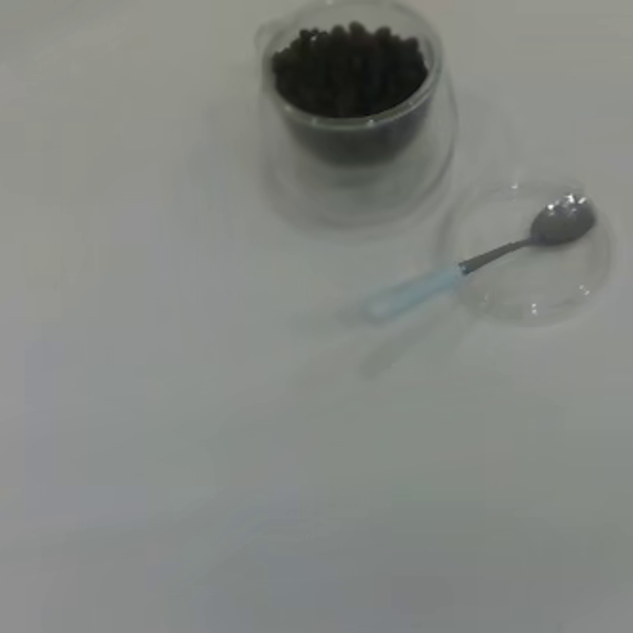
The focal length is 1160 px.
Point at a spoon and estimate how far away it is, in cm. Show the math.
Pixel: (569, 217)
Endpoints: (369, 318), (591, 207)
Size in the image = √((591 - 369)² + (318 - 207)²) = 248 px
Real size ≈ 12.9 cm
Depth = focal length × real size / size in the image = 1160 × 12.9 / 248 = 60.3 cm
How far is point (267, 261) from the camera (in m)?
0.590
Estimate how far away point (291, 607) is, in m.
0.504
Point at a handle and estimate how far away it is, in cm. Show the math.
Pixel: (392, 303)
Endpoints: (365, 316), (460, 268)
Size in the image = √((460 - 365)² + (316 - 268)²) = 106 px
Real size ≈ 5.4 cm
Depth = focal length × real size / size in the image = 1160 × 5.4 / 106 = 59.1 cm
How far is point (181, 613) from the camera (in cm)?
50.5
